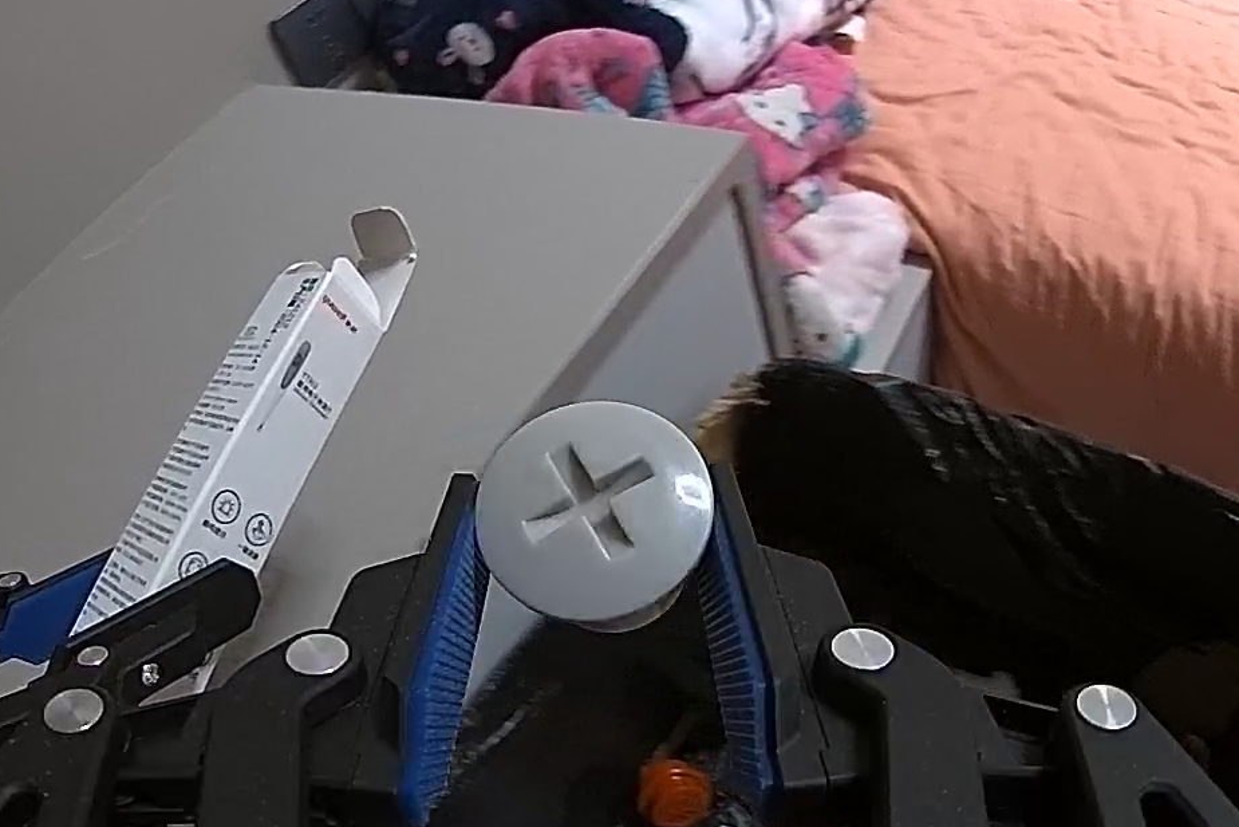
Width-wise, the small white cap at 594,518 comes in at 32mm.
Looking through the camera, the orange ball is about 405mm away.
